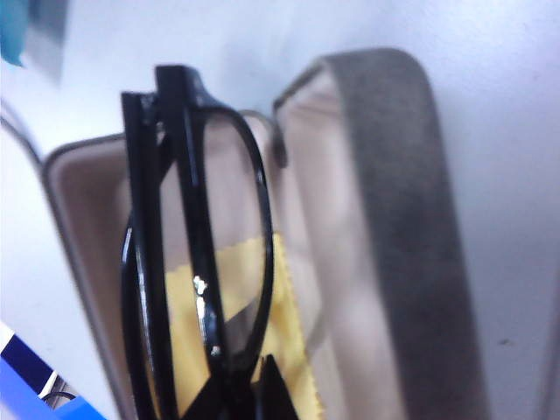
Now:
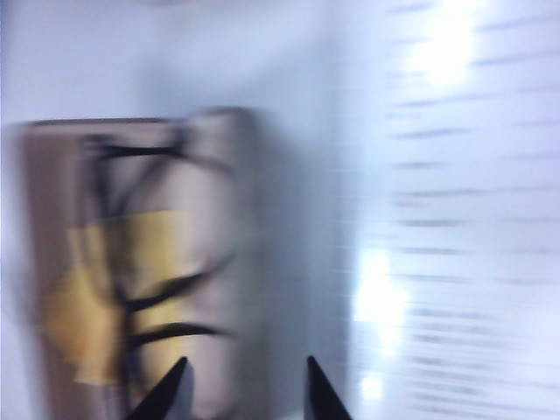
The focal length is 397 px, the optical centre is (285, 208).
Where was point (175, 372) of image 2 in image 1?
on the gripper
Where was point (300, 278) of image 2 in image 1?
[504, 352]
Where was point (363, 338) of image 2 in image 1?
out of view
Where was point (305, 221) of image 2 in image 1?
[536, 270]
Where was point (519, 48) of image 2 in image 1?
out of view
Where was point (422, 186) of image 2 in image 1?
out of view
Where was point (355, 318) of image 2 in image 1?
out of view
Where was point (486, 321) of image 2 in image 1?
out of view
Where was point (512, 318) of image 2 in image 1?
out of view
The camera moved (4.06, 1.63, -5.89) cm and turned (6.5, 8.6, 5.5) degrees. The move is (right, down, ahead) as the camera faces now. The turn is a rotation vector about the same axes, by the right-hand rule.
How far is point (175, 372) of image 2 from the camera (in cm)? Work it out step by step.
Same point in image 1: it moves with the camera, so can't triangulate
Depth ≈ 8.7 cm
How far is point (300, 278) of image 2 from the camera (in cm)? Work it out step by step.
Same point in image 1: (504, 352)
Lens distortion: small
Without the rotation = (504, 352) rotated by (-6.5, -8.6, -5.5) degrees = (454, 374)
Shift in x = 454 - 300 = 154 px
Pixels from centre = 454 - 285 = 169 px
Depth = (focal length · move right - pixels from centre · move ahead) / shift = (397 · 4.06 - 169 · (-5.89)) / 154 = (1611.82 - (-995.41)) / 154 = 2607.23 / 154 = 16.9 cm
